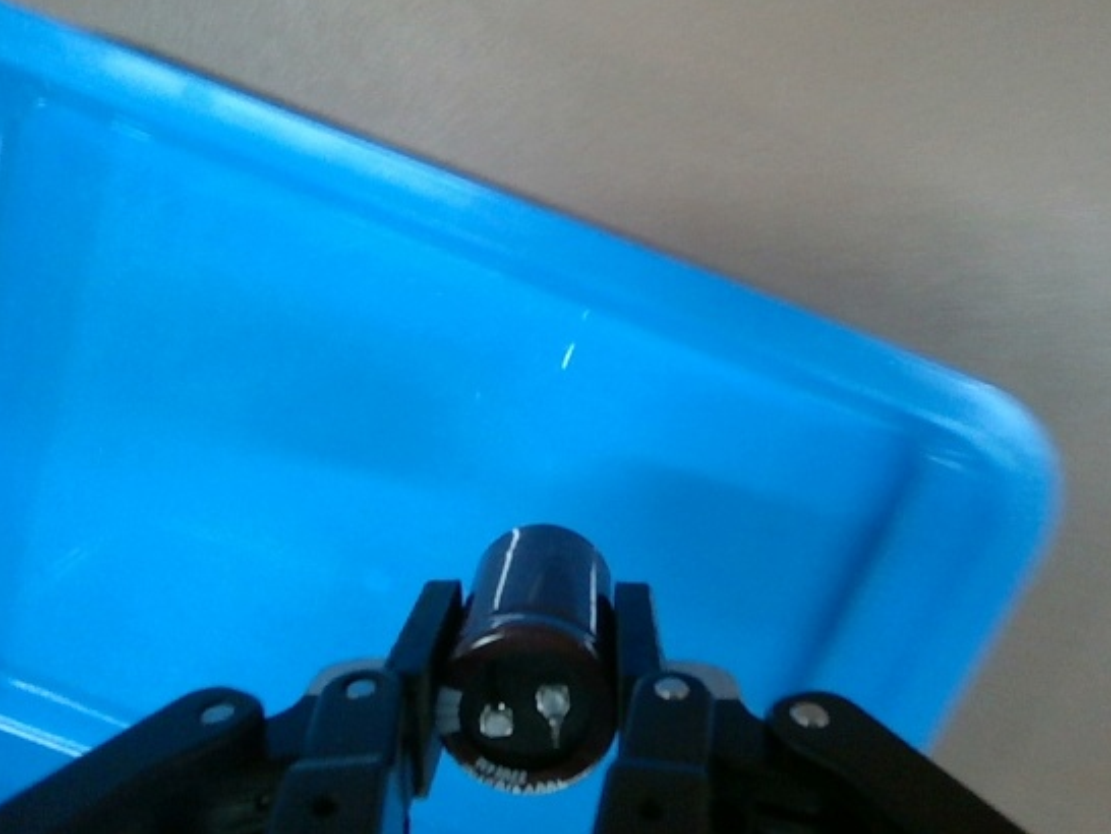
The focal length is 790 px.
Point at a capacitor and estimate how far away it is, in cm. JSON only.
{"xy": [525, 700], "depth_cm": 13.0}
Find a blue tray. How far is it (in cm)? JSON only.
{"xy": [259, 365], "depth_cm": 23.9}
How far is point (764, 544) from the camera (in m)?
0.245
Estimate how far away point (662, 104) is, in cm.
21.6
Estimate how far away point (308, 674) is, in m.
0.264
